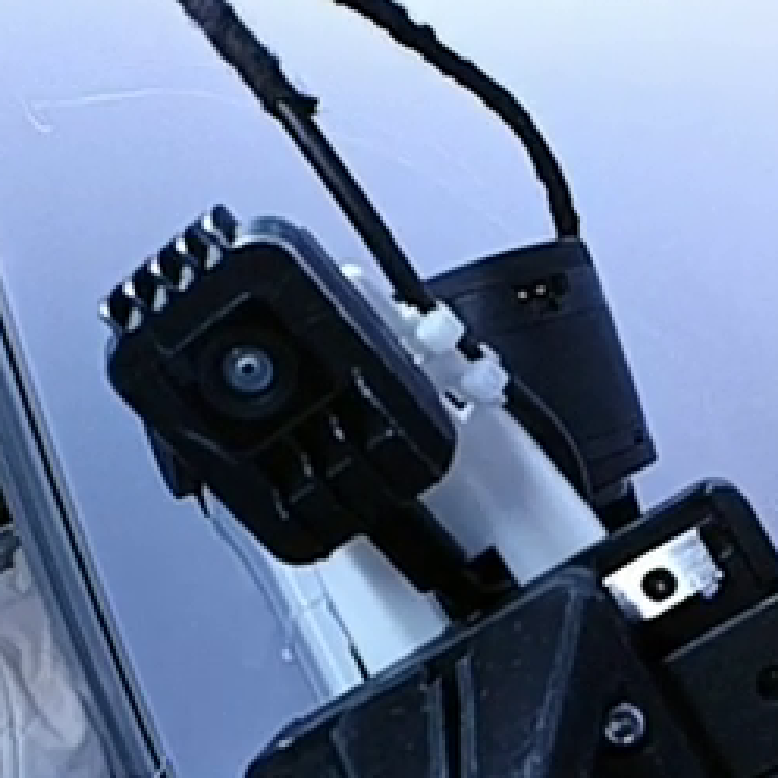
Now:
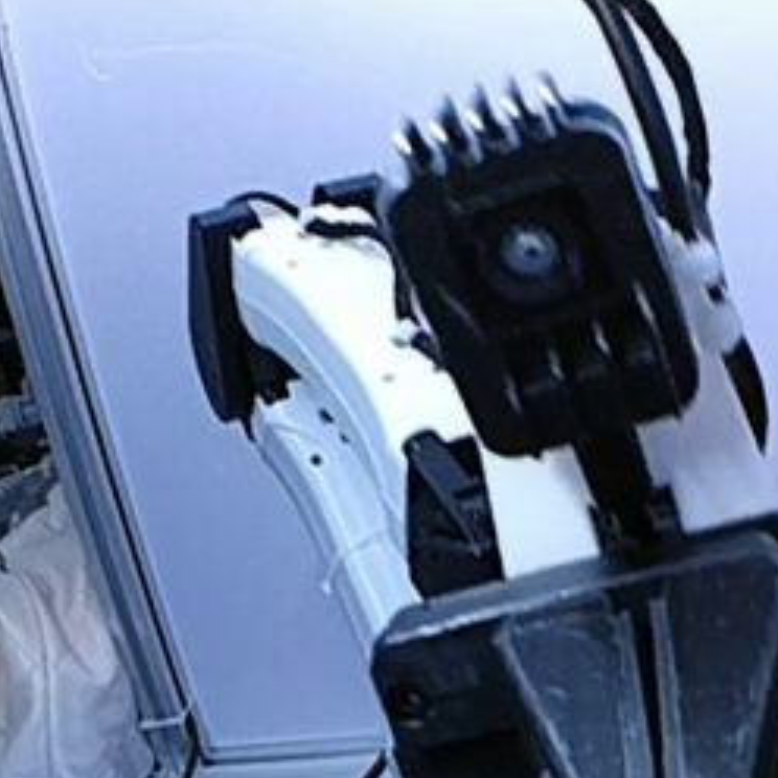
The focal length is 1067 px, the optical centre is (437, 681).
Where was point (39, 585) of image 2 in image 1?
[5, 648]
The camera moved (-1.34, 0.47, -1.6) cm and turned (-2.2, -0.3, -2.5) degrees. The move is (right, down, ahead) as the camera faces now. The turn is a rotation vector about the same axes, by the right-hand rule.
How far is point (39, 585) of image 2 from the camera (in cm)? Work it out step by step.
In image 1: (5, 648)
Lens distortion: too large to triangulate
Depth ≈ 71.2 cm
